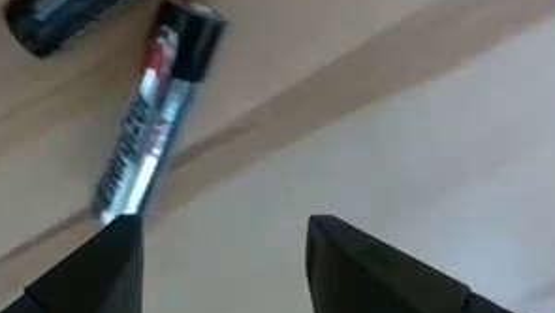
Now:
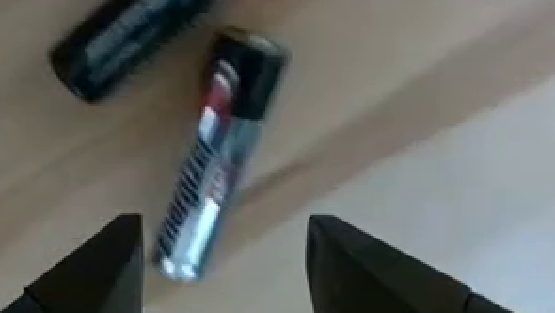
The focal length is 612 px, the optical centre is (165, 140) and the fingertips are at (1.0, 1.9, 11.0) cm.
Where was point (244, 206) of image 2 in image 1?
[182, 165]
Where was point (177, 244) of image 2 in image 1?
[116, 196]
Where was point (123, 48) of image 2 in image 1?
[73, 7]
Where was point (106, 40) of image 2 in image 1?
out of view
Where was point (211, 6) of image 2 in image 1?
out of view
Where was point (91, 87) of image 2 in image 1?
[41, 43]
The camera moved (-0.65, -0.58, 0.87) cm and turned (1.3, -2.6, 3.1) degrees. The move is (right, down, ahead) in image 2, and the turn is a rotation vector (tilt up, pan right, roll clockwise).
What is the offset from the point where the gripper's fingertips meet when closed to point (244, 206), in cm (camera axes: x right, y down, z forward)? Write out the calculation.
In image 1: (182, 165)
Lens distortion: small
With the camera's turn undone = (182, 165) rotated by (-1.3, 2.6, -3.1) degrees = (212, 177)
Shift in x = 212 - 244 = -32 px
Pixels from centre = 212 - 165 = 47 px
Depth = (focal length · move right - pixels from centre · move ahead) / shift = (612 · (-0.65) - 47 · 0.87) / (-32) = (-397.8 - 40.89) / (-32) = -438.69 / (-32) = 13.7 cm
Right of the camera = (x - centre x) · depth / focal length = (244 - 165) · 13.7 / 612 = 1.8 cm
Down from the camera = (y - centre y) · depth / focal length = (206 - 140) · 13.7 / 612 = 1.5 cm
Offset = (right, down, depth) - fingertips = (1.8, 1.5, 13.7) - (1.0, 1.9, 11.0) = (0.8, -0.4, 2.7) cm
Would closing now pinch that exact spot? no
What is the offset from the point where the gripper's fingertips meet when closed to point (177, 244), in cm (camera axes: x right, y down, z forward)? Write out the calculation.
In image 1: (116, 196)
Lens distortion: small
With the camera's turn undone = (116, 196) rotated by (-1.3, 2.6, -3.1) degrees = (147, 212)
Shift in y = 212 - 244 = -32 px
Pixels from centre = 212 - 140 = 72 px
Depth = (focal length · move down - pixels from centre · move ahead) / shift = (612 · (-0.58) - 72 · 0.87) / (-32) = (-354.96 - 62.64) / (-32) = -417.6 / (-32) = 13.1 cm
Right of the camera = (x - centre x) · depth / focal length = (177 - 165) · 13.1 / 612 = 0.3 cm
Down from the camera = (y - centre y) · depth / focal length = (244 - 140) · 13.1 / 612 = 2.2 cm
Offset = (right, down, depth) - fingertips = (0.3, 2.2, 13.1) - (1.0, 1.9, 11.0) = (-0.7, 0.3, 2.1) cm
Would closing now pinch that exact spot? no
